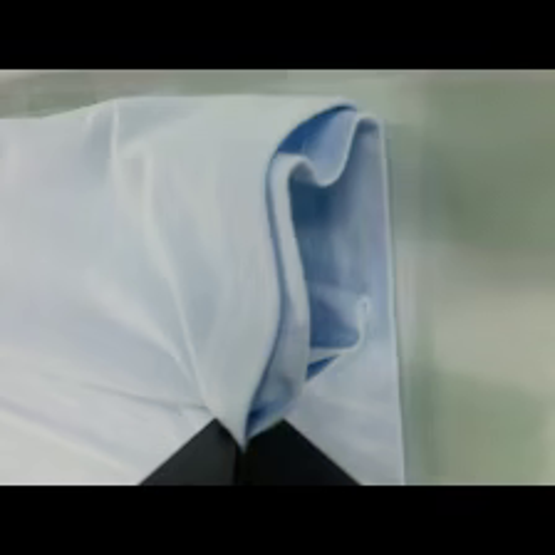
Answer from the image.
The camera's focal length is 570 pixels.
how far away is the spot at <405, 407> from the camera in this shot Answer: 195 mm.
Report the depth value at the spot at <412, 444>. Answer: 199 mm.
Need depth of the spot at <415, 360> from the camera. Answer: 184 mm.
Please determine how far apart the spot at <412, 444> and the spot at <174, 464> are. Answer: 97 mm.
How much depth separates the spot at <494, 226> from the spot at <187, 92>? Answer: 37 mm.
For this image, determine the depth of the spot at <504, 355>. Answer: 165 mm.
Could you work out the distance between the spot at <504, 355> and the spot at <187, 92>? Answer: 130 mm.
